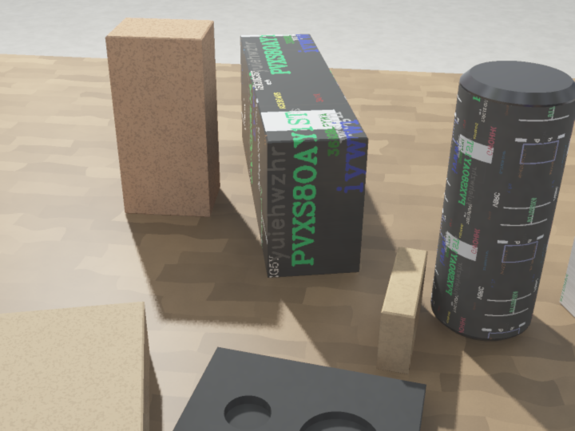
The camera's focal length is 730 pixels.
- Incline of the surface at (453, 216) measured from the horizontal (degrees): 90°
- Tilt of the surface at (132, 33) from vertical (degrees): 89°
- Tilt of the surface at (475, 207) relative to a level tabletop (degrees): 90°
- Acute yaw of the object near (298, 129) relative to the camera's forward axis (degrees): 8°
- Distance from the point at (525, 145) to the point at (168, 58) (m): 0.218 metres
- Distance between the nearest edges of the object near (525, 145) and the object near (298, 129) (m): 0.047 metres
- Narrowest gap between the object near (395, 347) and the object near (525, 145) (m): 0.005 metres
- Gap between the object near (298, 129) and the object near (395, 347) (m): 0.031 metres
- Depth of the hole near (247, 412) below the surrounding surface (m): 0.005 metres
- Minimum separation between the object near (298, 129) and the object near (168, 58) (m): 0.022 metres
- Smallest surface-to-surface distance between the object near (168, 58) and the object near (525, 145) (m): 0.160 metres
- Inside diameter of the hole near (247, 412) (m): 0.021 metres
